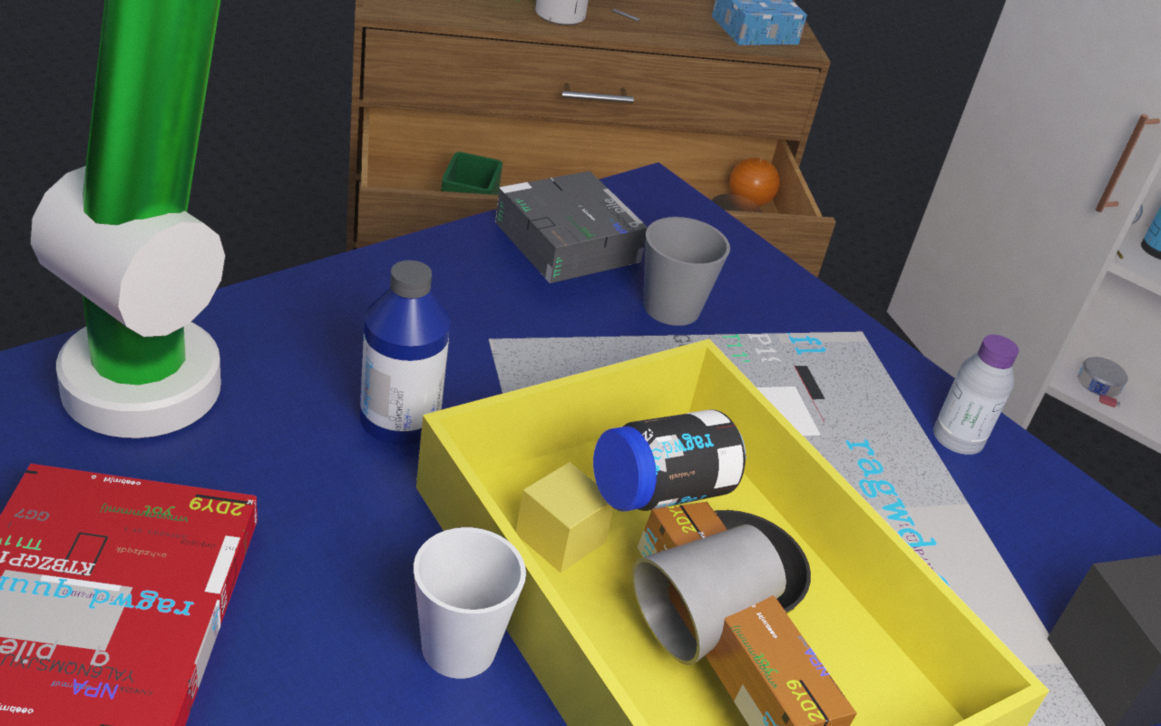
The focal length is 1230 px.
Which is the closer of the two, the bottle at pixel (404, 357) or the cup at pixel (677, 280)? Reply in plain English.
Comparing the bottle at pixel (404, 357) and the cup at pixel (677, 280), the smaller distance from the camera belongs to the bottle.
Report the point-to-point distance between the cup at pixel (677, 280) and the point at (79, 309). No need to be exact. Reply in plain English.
The 3D distance between the cup at pixel (677, 280) and the point at (79, 309) comes to 137 cm.
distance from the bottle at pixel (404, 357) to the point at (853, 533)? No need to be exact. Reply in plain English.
The distance separating the bottle at pixel (404, 357) and the point at (853, 533) is roughly 36 cm.
